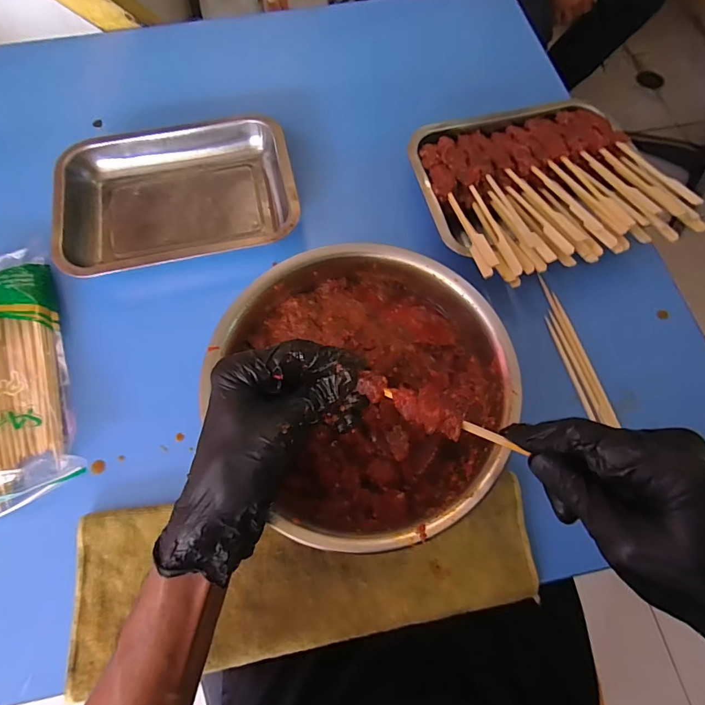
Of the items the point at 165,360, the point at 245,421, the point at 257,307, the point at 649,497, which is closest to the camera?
the point at 649,497

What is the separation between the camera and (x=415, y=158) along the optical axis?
19.06 inches

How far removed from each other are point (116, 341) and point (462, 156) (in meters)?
0.431

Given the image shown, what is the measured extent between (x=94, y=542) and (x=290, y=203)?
369 mm

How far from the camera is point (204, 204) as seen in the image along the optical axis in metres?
0.515

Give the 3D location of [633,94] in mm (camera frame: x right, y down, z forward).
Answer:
(1073, -988, 1628)

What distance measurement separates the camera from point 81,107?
0.610 meters

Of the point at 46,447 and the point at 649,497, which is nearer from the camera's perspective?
the point at 649,497

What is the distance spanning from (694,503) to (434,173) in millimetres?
387

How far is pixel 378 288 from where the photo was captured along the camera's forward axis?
1.270 feet

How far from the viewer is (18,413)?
39.7 cm

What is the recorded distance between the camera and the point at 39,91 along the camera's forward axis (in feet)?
1.888

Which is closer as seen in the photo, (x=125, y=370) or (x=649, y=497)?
(x=649, y=497)

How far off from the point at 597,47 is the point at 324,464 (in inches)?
56.02

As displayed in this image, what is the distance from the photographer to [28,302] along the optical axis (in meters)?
0.434

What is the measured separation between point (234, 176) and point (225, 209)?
48 millimetres

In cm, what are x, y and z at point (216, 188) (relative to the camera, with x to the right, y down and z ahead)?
(-16.7, -20.2, 52.0)

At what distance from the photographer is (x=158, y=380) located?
19.88 inches

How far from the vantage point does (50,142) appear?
0.587 metres

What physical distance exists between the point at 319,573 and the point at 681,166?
1.730 meters

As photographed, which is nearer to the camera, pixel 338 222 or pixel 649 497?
pixel 649 497

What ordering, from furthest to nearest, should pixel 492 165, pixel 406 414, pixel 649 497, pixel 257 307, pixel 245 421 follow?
pixel 492 165, pixel 257 307, pixel 406 414, pixel 245 421, pixel 649 497

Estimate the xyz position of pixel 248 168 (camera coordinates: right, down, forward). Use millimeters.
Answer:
(-127, -225, 517)
